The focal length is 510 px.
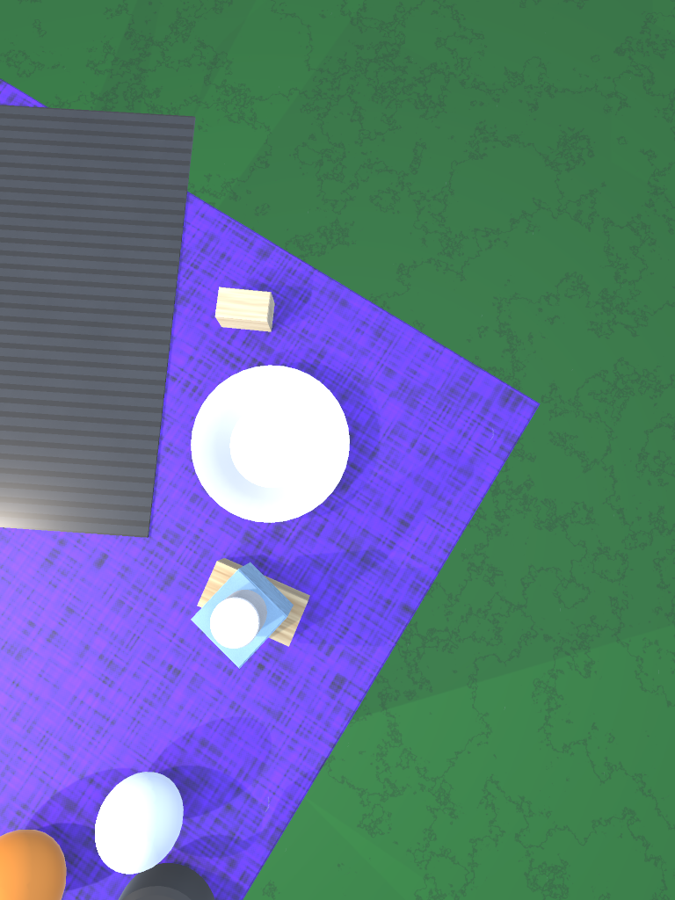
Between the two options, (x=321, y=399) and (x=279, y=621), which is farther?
(x=321, y=399)

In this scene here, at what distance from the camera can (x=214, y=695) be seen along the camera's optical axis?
0.456 metres

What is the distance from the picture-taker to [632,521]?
4.293 ft

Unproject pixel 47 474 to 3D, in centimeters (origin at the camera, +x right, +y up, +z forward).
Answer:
(-27.2, -2.3, 47.8)

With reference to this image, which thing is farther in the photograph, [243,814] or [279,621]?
[243,814]

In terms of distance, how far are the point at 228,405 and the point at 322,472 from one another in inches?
4.23

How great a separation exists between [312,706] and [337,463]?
217 millimetres

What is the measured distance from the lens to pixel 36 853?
0.401 metres

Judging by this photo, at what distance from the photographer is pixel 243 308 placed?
46.9cm

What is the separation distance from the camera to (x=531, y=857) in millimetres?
1214

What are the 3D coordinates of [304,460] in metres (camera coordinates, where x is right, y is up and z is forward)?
(-0.031, -0.009, 0.477)

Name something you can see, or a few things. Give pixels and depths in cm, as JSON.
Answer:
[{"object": "ball", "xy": [139, 823], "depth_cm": 38.5}, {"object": "plate", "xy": [270, 444], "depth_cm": 47.9}]

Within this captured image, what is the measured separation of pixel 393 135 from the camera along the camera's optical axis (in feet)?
4.733

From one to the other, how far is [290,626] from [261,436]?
17.2cm

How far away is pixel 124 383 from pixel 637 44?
6.008 ft

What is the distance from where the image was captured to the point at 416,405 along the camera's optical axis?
486mm

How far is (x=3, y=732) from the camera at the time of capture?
0.453 metres

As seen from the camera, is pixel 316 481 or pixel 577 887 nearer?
pixel 316 481
